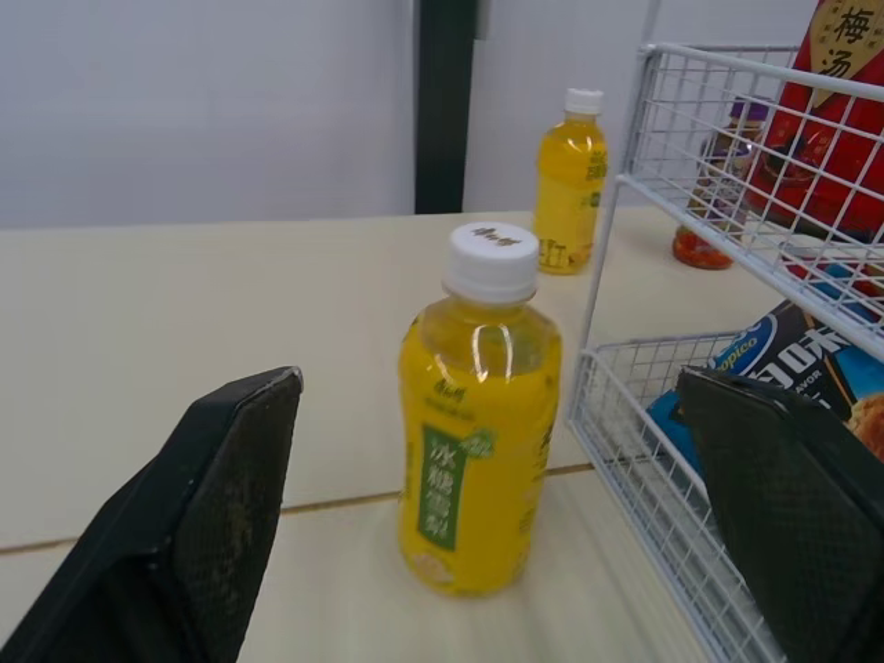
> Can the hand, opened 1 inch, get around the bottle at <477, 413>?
no
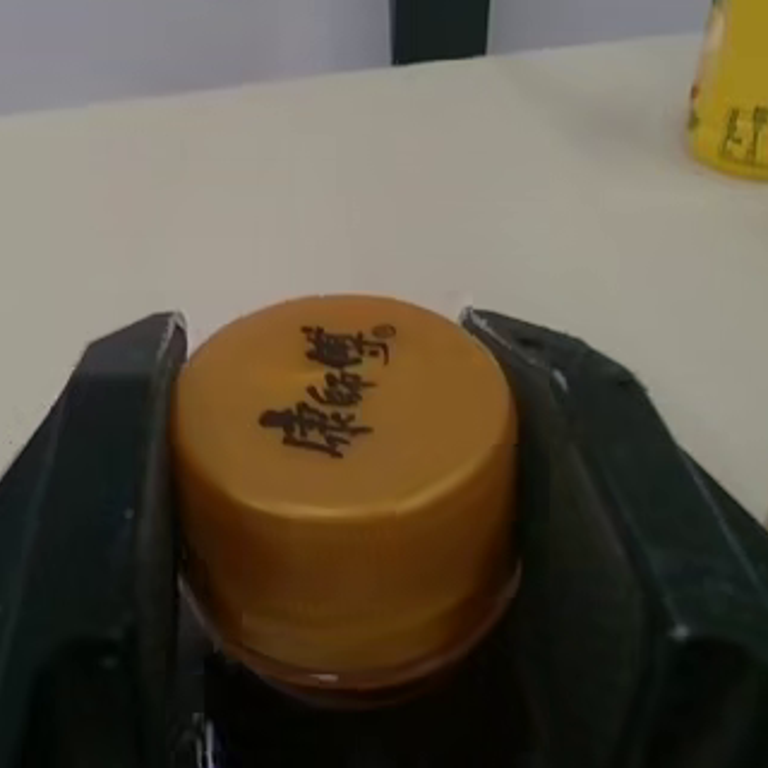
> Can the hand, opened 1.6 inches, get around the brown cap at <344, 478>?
yes
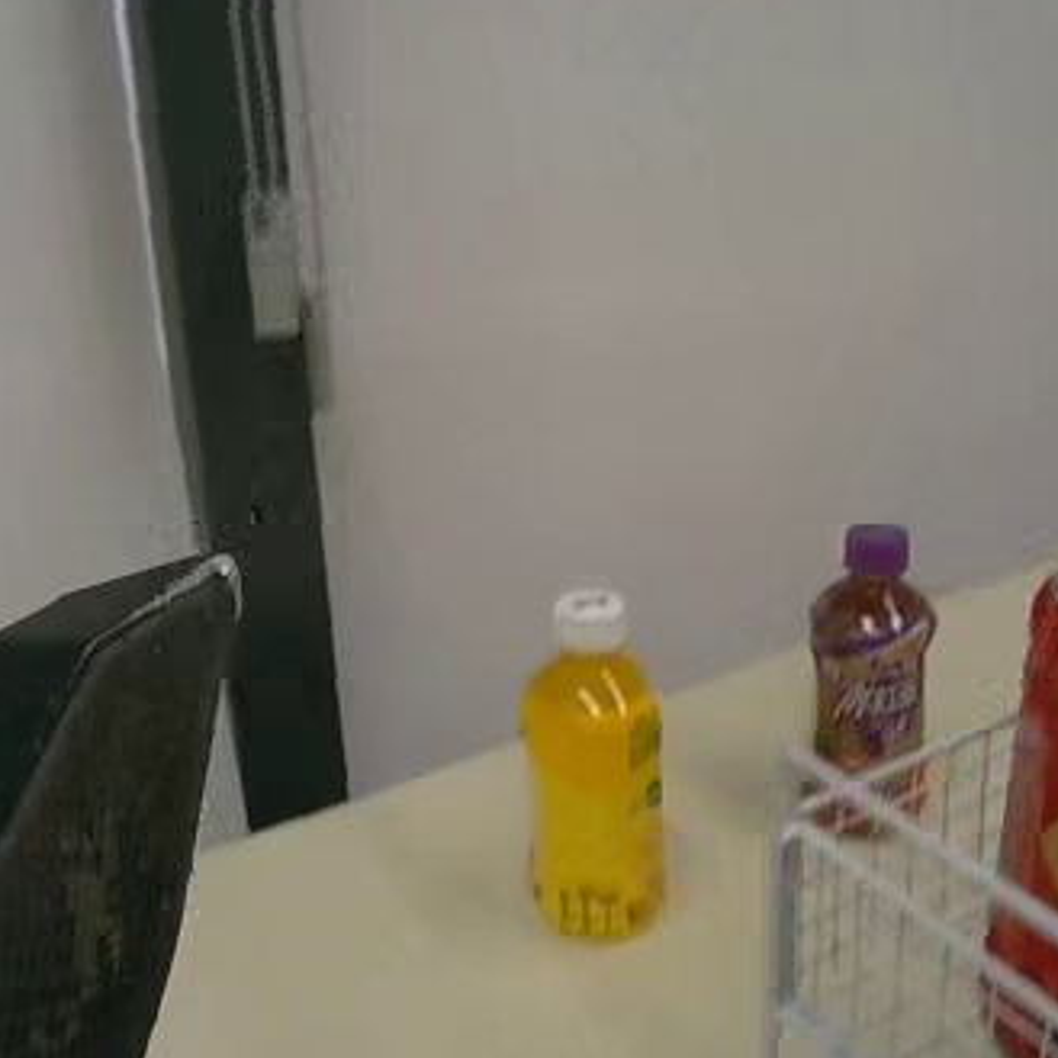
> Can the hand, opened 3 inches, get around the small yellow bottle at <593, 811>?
yes
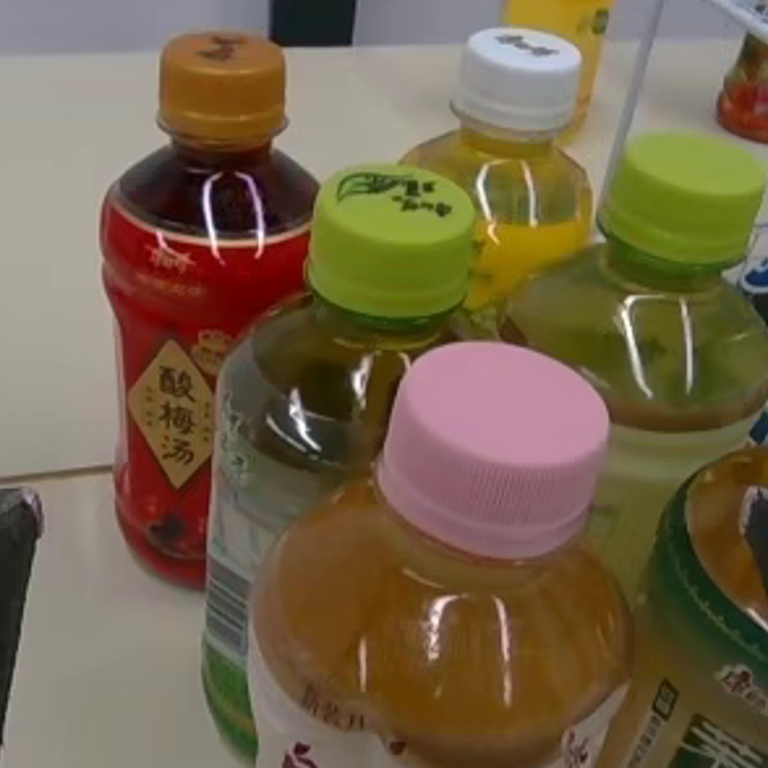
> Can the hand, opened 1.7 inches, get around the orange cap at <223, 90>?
yes
